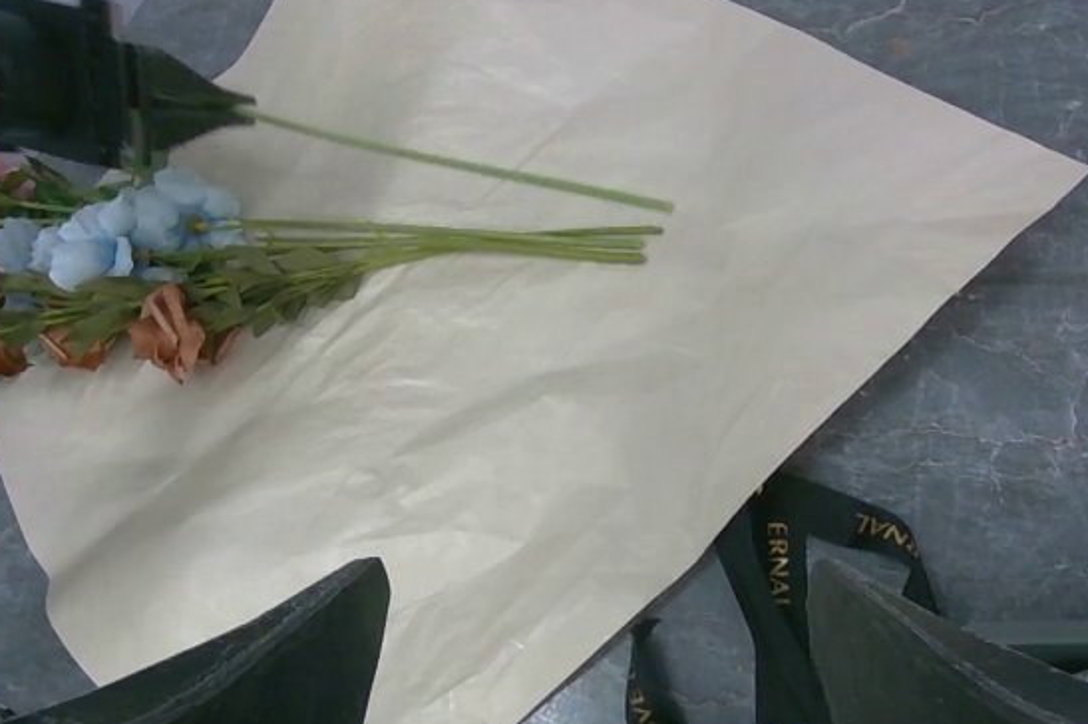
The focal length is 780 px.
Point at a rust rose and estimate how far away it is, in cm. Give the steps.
Location: (168, 337)
Opposite edges: (152, 362), (186, 306)
Size in the image = √((186 − 152)² + (362 − 306)²) = 66 px
Actual size ≈ 3.9 cm
Depth = focal length × actual size ÷ size in the image = 780 × 3.9 ÷ 66 = 46.1 cm
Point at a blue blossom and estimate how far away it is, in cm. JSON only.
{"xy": [4, 243], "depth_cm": 51.5}
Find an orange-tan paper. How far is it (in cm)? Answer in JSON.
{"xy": [532, 432], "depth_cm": 43.1}
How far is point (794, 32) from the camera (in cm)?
47.7
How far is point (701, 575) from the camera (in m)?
0.384
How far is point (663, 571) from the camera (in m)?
0.376
